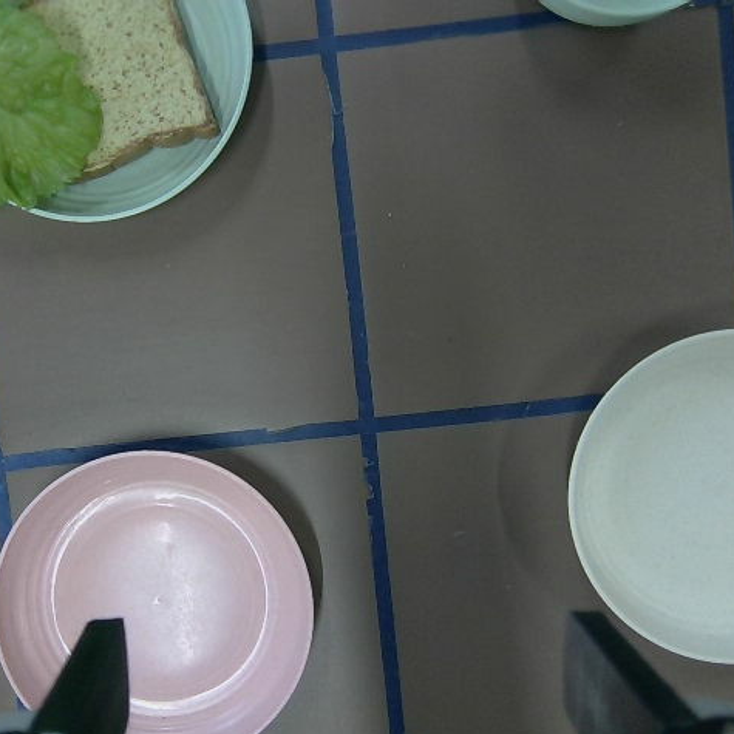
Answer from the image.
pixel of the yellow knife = can't see any yellow knife
the cream-white plate at pixel (683,495) left/right from fingers = 23.5 cm right
